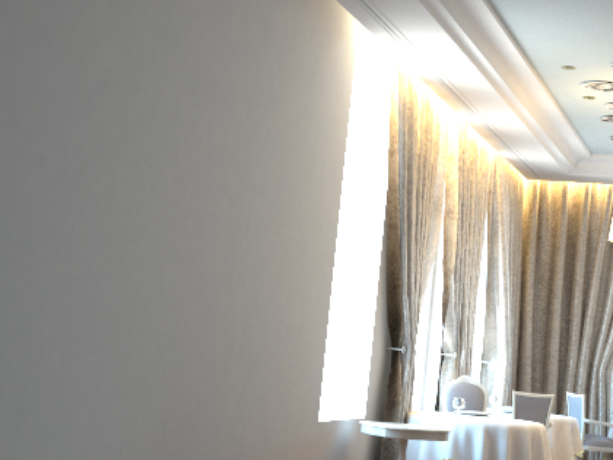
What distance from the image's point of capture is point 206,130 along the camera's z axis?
848cm

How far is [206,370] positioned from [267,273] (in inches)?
46.0

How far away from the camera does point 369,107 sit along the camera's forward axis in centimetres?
1264

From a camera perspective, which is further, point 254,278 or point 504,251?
point 504,251

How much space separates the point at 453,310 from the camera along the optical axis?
1477 cm

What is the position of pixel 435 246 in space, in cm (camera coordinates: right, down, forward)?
(138, 17, 1380)

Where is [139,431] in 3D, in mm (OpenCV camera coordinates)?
(-982, 1195, 7889)

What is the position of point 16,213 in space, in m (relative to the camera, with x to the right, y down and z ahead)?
(-1.40, -0.08, 6.48)

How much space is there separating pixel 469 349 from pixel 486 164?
2451 mm

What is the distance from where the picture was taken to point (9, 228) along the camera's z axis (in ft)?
21.1

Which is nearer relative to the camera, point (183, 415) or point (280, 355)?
point (183, 415)

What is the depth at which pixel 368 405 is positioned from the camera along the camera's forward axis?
1238 cm

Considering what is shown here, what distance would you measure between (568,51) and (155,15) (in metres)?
5.33

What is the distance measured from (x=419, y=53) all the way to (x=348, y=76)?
0.76m

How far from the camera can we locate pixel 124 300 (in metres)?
7.60

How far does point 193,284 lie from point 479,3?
362 centimetres

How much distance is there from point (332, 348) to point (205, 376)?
3.86 m

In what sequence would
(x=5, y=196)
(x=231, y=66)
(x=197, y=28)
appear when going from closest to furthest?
1. (x=5, y=196)
2. (x=197, y=28)
3. (x=231, y=66)

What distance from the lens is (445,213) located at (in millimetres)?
14671

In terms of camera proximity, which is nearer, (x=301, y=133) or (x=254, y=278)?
(x=254, y=278)

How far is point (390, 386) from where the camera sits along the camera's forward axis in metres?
12.7

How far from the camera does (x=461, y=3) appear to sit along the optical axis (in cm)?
1039

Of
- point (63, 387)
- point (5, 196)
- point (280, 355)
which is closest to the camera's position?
point (5, 196)
